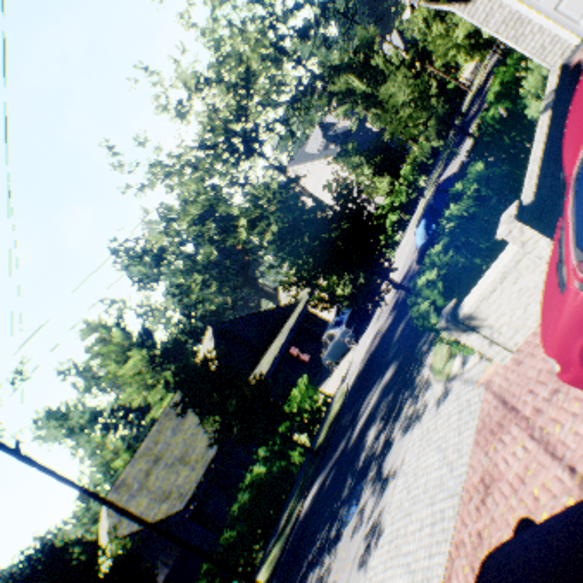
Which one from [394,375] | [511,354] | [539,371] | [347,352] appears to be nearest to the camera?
[539,371]

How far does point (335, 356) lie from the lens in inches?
1182

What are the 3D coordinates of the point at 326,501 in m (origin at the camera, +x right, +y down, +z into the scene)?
(1.23, 6.20, 17.67)

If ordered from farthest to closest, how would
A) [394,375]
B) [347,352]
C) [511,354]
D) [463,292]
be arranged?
[347,352] > [394,375] > [463,292] > [511,354]

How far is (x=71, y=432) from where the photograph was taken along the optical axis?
3257 inches

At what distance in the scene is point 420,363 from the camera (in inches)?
604

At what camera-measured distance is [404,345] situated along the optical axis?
1826cm

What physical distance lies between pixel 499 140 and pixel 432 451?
8008 mm

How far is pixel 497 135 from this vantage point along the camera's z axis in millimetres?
14363

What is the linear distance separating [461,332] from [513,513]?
331cm

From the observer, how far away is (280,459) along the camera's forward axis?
963 inches

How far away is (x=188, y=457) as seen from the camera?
35215 mm

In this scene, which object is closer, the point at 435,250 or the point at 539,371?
the point at 539,371

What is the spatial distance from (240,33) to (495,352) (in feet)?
121

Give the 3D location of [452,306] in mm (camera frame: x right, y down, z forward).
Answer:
(2818, 229, 9318)

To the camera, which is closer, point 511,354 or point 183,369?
point 511,354

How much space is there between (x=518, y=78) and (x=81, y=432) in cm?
7751

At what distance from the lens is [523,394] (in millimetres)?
7896

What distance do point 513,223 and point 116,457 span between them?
7665cm

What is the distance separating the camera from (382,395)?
58.0 feet

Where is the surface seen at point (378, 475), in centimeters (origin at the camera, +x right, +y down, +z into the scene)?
(221, 434, 1382)

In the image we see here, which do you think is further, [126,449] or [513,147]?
[126,449]

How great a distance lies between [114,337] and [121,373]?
23.1 ft
